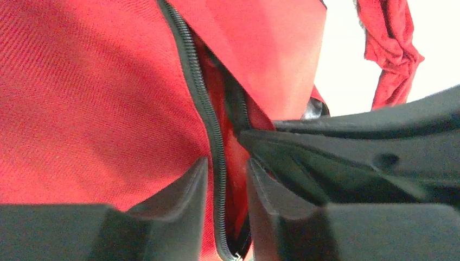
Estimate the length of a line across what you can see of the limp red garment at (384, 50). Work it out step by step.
Real span ≈ 9.8 cm
Endpoints: (364, 54), (414, 46)
Apparent span = sqrt((414 - 364)^2 + (54 - 46)^2) = 51 px
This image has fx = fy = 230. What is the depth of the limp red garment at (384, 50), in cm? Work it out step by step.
Distance from the camera = focal length * real span / apparent span = 230 * 9.8 / 51 = 44.2 cm
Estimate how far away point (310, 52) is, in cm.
23.5
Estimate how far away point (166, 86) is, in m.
0.122
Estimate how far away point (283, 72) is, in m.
0.206
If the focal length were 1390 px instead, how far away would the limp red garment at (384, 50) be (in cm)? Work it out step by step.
Distance from the camera = focal length * real span / apparent span = 1390 * 9.8 / 51 = 267.1 cm
